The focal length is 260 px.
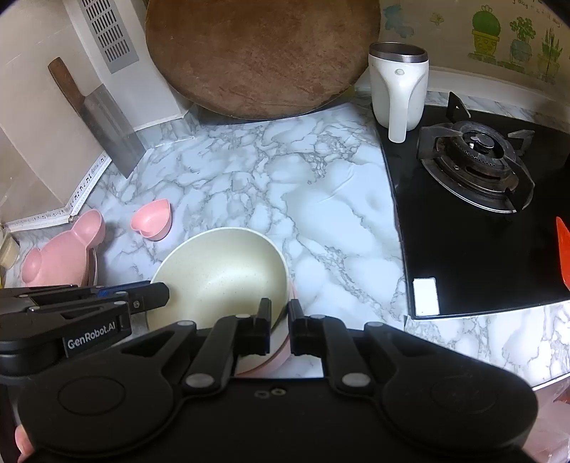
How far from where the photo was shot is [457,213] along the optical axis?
0.266m

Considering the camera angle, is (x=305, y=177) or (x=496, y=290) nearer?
(x=496, y=290)

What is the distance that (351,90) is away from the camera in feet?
1.521

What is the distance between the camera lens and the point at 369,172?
1.114 feet

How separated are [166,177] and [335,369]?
0.454m

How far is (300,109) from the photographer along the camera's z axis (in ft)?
1.457

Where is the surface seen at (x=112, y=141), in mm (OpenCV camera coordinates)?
(-331, -200, 424)

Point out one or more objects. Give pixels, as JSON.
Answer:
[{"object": "pink dish", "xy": [265, 362]}]

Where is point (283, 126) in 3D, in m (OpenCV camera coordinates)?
(0.008, -0.208, 0.447)

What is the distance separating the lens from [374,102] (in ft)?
1.184

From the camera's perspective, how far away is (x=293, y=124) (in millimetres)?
444

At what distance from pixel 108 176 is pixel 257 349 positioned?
49.9 cm

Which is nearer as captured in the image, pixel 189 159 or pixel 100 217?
pixel 100 217

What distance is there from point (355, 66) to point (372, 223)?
11.16 inches

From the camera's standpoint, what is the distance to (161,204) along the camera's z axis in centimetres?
36.7

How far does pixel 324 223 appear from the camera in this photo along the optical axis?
0.306 m

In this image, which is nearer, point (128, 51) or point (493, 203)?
point (493, 203)

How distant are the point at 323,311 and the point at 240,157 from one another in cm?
28.5
